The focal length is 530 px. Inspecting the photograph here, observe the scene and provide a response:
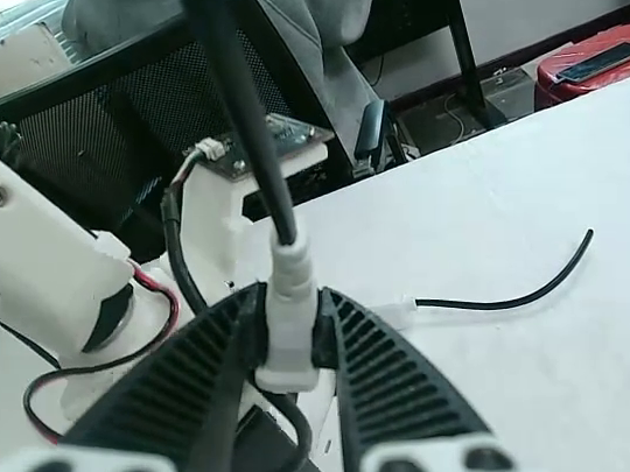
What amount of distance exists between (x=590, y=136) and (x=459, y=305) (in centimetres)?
18.7

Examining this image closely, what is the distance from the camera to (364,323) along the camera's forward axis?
4.47 inches

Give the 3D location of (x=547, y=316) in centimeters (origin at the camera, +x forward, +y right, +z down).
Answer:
(30.8, 13.1, 4.5)

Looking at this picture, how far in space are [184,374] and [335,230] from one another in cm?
36.2

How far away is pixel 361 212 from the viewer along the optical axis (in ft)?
1.508

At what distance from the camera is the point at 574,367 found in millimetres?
278

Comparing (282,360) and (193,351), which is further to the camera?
(282,360)

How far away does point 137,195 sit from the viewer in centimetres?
75.4

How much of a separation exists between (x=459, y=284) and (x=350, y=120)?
0.478 m

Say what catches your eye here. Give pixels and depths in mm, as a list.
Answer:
- white two-prong plug (292, 266): 115 mm

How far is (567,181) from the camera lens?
0.385 metres

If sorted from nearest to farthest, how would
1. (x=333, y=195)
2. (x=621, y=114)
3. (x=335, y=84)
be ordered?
1. (x=621, y=114)
2. (x=333, y=195)
3. (x=335, y=84)

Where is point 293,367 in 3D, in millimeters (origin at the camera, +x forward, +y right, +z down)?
(129, -5, 32)

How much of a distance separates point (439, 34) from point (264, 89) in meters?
1.089

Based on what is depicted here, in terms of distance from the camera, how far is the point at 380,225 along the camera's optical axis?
0.435m

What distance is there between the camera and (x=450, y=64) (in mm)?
1593

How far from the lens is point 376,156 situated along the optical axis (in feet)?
2.413
